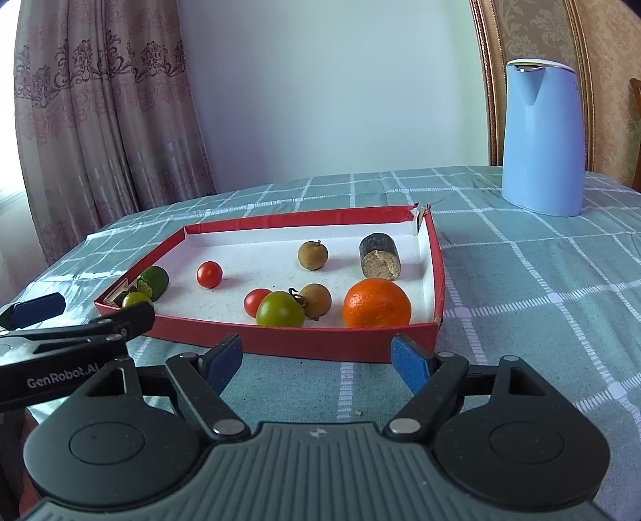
Operator: Which has more distance from the camera: the green tomato at pixel 279,310 or the pale blue kettle at pixel 543,136?
Robot: the pale blue kettle
Operator: Camera-to-patterned curtain at pixel 100,120 range? Round it.
Robot: approximately 0.74 metres
Operator: whats closer to the camera point 179,342 or the orange at pixel 377,302
Robot: the orange at pixel 377,302
Operator: I'm trying to figure out if point 438,201 or the green checked cloth at pixel 541,280 is closer to the camera. Which?
Robot: the green checked cloth at pixel 541,280
